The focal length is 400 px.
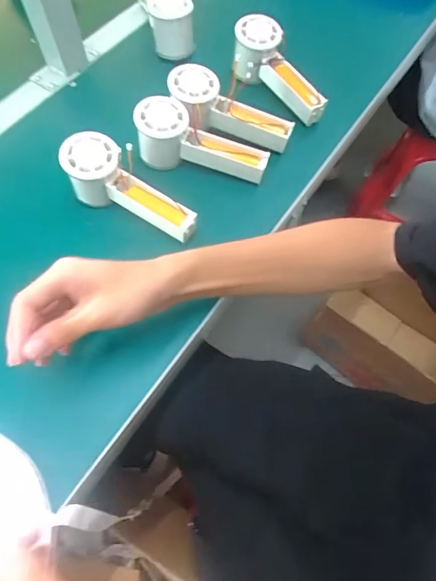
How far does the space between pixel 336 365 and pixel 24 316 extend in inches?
36.72

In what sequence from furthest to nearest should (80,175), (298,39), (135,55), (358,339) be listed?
(358,339) → (298,39) → (135,55) → (80,175)

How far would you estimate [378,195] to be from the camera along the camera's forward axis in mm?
1079

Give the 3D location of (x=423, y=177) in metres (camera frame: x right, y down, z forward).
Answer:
(0.656, -0.361, 1.279)

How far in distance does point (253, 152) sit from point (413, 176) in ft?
3.369

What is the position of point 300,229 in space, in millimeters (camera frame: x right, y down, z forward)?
(77, -57, 374)

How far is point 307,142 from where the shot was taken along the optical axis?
1.591ft

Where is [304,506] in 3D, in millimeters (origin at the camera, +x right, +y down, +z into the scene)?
(92, 231, 427)

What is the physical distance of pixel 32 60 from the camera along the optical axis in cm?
94.2

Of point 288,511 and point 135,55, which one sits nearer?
point 288,511

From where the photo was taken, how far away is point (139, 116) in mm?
432

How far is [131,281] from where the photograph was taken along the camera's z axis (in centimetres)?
31.8

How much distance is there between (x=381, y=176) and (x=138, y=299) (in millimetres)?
946

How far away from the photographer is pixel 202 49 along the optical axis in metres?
0.575

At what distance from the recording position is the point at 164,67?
57.1cm

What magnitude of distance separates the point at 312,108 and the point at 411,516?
1.492ft

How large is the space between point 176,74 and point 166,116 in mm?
60

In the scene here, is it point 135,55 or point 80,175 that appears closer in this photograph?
point 80,175

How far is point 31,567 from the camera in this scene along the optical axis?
0.235 meters

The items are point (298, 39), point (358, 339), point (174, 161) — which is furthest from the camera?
point (358, 339)

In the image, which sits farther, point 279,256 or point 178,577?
point 178,577

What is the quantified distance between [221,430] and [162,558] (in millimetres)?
272

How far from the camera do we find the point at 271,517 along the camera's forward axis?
444mm
